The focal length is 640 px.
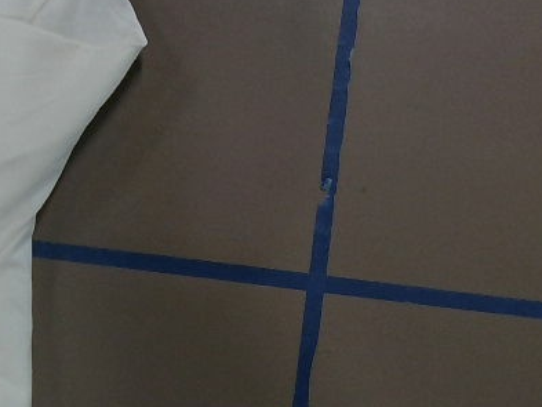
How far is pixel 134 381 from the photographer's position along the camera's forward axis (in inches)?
14.71

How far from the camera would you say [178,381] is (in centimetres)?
37.5

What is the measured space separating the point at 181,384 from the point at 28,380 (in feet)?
0.285

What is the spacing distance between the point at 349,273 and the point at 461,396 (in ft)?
0.313

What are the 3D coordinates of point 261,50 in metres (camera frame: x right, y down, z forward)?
(-0.006, -0.091, 0.373)

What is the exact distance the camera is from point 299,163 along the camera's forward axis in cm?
37.5

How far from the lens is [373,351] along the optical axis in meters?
0.379

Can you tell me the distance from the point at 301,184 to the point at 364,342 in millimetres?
99

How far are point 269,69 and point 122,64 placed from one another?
0.087 m

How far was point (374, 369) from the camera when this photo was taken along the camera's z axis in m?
0.379

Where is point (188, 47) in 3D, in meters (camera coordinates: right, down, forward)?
(-0.049, -0.092, 0.372)

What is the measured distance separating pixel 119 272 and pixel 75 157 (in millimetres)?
72

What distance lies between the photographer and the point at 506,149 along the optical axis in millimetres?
380

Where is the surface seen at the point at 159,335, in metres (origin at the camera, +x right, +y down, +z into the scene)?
(-0.065, 0.076, 0.374)

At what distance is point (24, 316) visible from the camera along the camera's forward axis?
366mm

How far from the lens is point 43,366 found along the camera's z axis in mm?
371

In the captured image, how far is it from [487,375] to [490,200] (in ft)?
0.333

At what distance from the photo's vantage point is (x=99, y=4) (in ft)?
1.210
